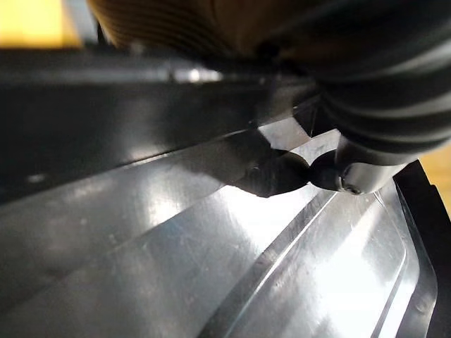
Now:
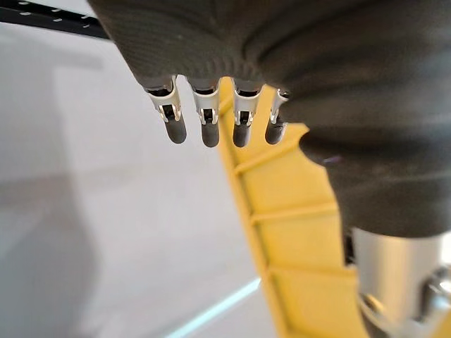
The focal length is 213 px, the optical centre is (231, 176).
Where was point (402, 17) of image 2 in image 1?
on the gripper
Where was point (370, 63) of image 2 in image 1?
on the gripper
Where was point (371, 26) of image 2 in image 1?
on the gripper
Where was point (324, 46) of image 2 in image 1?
on the gripper
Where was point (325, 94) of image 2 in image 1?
on the gripper
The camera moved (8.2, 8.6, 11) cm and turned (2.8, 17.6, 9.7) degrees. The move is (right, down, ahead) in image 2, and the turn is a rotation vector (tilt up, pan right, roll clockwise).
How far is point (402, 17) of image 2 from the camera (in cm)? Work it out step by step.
Same point in image 1: it moves with the camera, so can't triangulate
Estimated depth ≈ 3.7 cm
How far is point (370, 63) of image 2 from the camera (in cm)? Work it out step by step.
Same point in image 1: it moves with the camera, so can't triangulate
Estimated depth ≈ 4.2 cm
